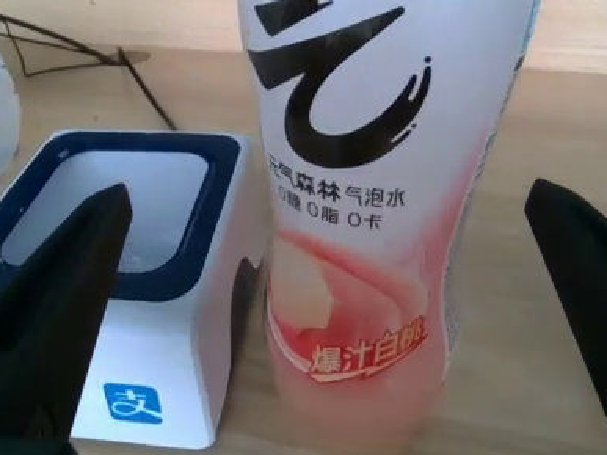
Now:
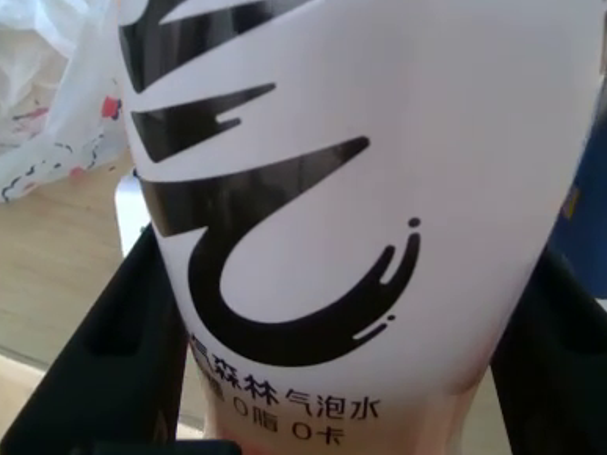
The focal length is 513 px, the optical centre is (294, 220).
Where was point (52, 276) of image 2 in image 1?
out of view
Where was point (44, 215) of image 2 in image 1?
out of view
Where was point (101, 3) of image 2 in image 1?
out of view
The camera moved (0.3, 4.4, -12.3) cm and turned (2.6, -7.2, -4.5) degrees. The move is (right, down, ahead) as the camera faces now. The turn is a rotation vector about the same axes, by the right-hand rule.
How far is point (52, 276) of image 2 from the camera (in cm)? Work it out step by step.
Match in image 1: out of view, so can't triangulate
Estimated depth ≈ 32.7 cm
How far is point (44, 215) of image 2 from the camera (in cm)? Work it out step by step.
Match in image 1: out of view, so can't triangulate
Estimated depth ≈ 38.3 cm
